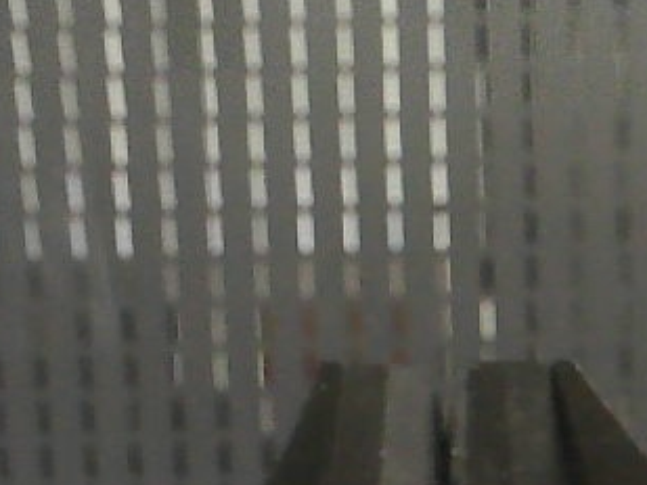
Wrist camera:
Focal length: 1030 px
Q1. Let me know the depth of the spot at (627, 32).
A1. The spot at (627, 32) has a depth from the camera of 13 in.

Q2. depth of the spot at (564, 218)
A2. Judging by eye, the spot at (564, 218) is 14 in from the camera.

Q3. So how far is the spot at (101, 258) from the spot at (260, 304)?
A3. The segment joining the spot at (101, 258) and the spot at (260, 304) has a length of 2 in.

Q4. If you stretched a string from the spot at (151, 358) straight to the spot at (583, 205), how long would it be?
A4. distance from the spot at (151, 358) to the spot at (583, 205) is roughly 6 in

